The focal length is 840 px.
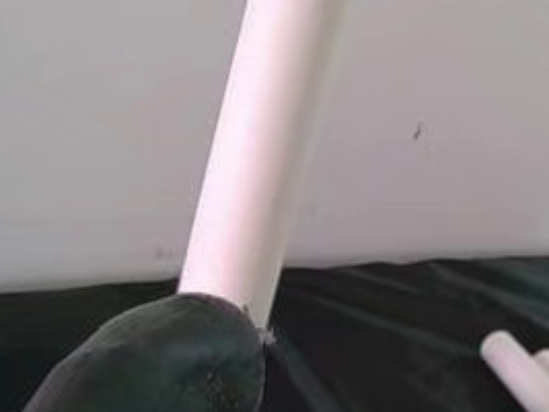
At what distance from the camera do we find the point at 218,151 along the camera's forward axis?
0.25 meters

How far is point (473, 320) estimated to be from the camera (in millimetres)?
663

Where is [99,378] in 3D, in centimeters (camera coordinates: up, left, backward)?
(-1.5, 1.5, -7.6)

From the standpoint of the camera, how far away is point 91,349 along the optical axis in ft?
0.27

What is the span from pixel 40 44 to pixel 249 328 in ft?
1.23

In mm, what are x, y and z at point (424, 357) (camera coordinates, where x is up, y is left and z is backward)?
(-109, -108, -585)

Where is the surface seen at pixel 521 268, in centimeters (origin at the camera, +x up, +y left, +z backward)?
(-5.9, -23.3, -76.2)

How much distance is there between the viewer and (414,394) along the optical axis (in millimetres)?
533

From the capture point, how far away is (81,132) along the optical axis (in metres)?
0.47

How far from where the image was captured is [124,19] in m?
0.45

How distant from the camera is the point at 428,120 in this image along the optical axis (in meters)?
0.58

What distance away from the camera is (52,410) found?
71 millimetres

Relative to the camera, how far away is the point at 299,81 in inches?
9.19
